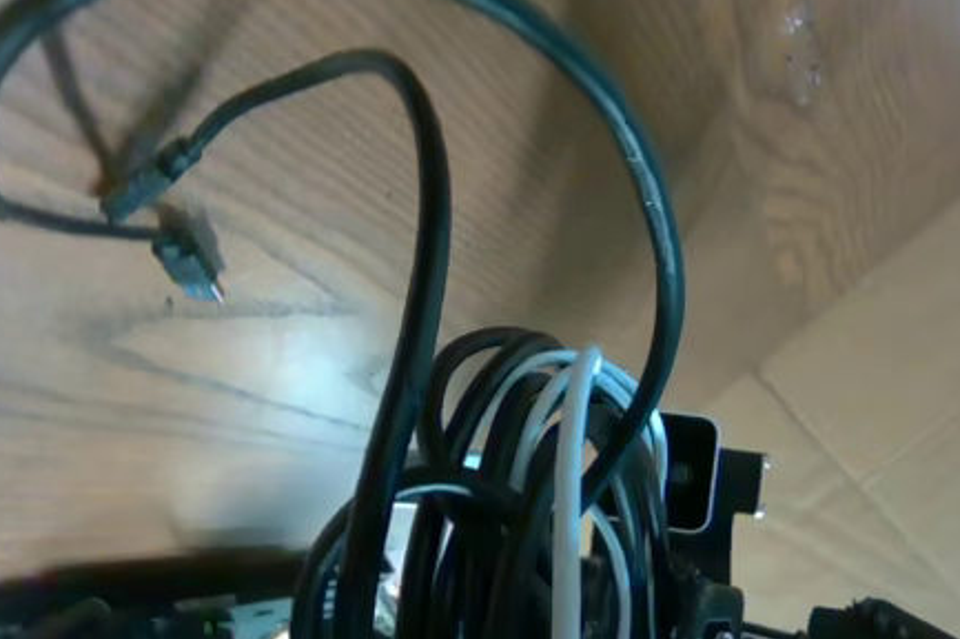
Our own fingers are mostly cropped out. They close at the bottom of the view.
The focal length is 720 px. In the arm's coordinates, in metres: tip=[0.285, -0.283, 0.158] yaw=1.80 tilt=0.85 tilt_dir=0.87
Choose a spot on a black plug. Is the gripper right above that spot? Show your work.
Black plug: pixel (185, 245)
Going straight down, the gripper lands: above the picture
Offset right in the picture ≈ -0.009 m
Offset up in the picture ≈ -0.086 m
Picture right, in the arm's axes = (cos(yaw), sin(yaw)) = (cos(1.80), sin(1.80)) = (-0.227, 0.974)
Picture up, in the arm's axes = (-sin(yaw), cos(yaw)) = (-0.974, -0.227)
Move = offset right · picture right + offset up · picture up = -0.009 · (-0.227, 0.974) + (-0.086) · (-0.974, -0.227) = (0.086, 0.011) m
New position = tip + move = (0.285, -0.283) + (0.086, 0.011) = (0.371, -0.272) m
Distance to move = √(0.086² + 0.011²) = 0.087 m
Lined up (within 0.02 m)? 0.087 ≥ 0.02, so no
